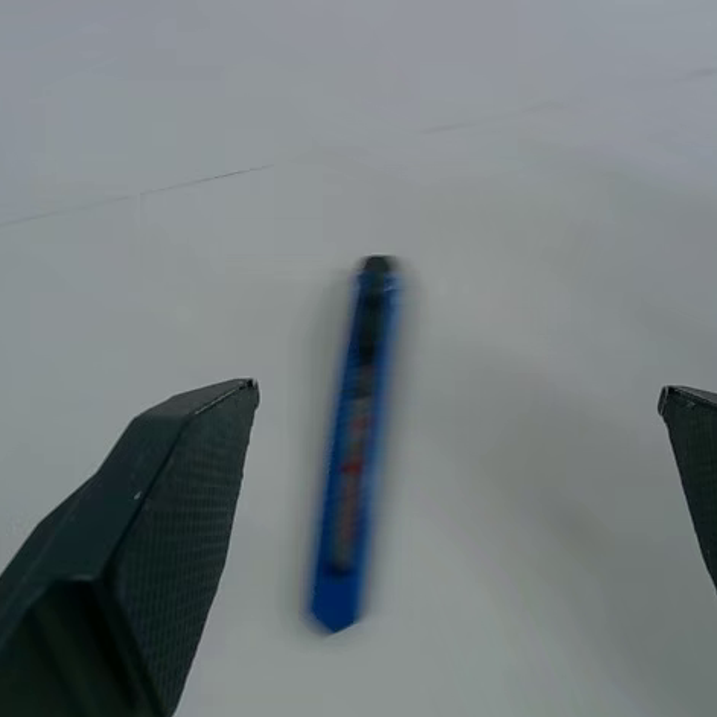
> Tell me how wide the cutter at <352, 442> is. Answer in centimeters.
I'd estimate 1.6cm.
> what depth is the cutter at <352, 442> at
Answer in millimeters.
I'd estimate 186mm.
